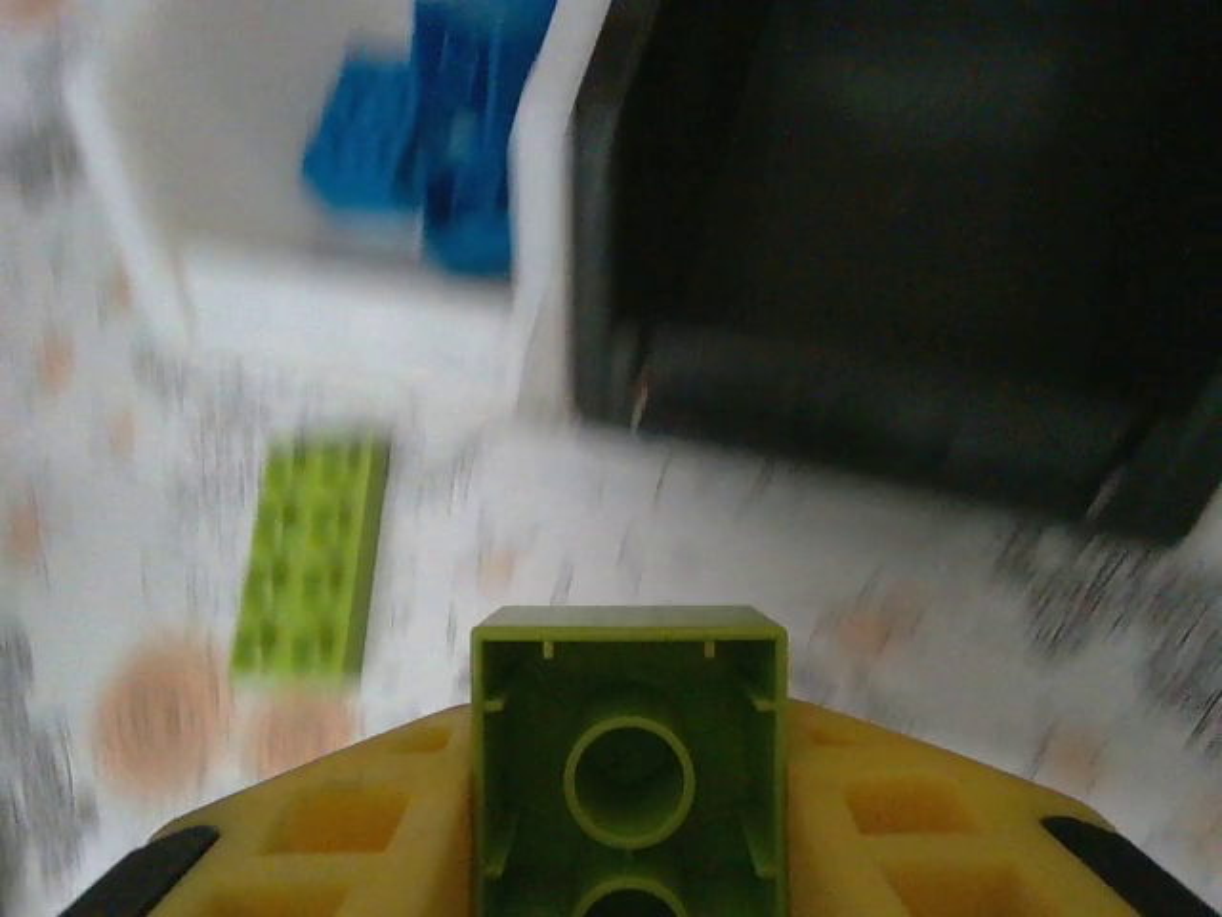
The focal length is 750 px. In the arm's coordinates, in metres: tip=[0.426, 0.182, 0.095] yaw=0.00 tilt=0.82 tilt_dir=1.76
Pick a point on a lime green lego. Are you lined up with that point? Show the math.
Lime green lego: at (631, 755)
Going straight down, the gripper lands at: (626, 742)
Gap right in the image ≈ 0.003 m
Gap up in the image ≈ -0.001 m
Image right, in the arm's axes = (cos(yaw), sin(yaw)) = (cos(0.00), sin(0.00)) = (1.000, 0.000)
Image up, in the arm's axes = (-sin(yaw), cos(yaw)) = (0.000, 1.000)
Move = gap right × image right + gap up × image up = 0.003 × (1.000, 0.000) + (-0.001) × (0.000, 1.000) = (0.003, -0.001) m
Goal = tip + move = (0.426, 0.182) + (0.003, -0.001) = (0.429, 0.181) m
Distance to move = √(0.003² + (-0.001)²) = 0.003 m
Lined up (within 0.02 m)? 0.003 < 0.02, so yes
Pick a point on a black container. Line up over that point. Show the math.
Black container: at (896, 251)
Going straight down, the gripper lands at: (626, 742)
Gap right in the image ≈ 0.060 m
Gap up in the image ≈ 0.118 m
Image right, in the arm's axes = (cos(yaw), sin(yaw)) = (cos(0.00), sin(0.00)) = (1.000, 0.000)
Image up, in the arm's axes = (-sin(yaw), cos(yaw)) = (0.000, 1.000)
Move = gap right × image right + gap up × image up = 0.060 × (1.000, 0.000) + 0.118 × (0.000, 1.000) = (0.060, 0.118) m
Goal = tip + move = (0.426, 0.182) + (0.060, 0.118) = (0.486, 0.300) m
Distance to move = √(0.060² + 0.118²) = 0.132 m
Lined up before moving (within 0.02 m)? 0.132 ≥ 0.02, so no
